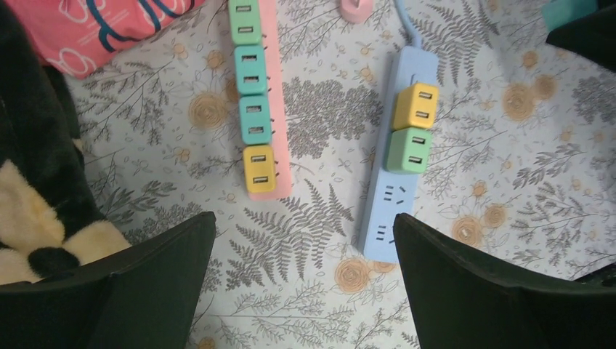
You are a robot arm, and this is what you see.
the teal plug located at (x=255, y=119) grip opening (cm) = 2.5
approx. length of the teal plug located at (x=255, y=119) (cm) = 4.0
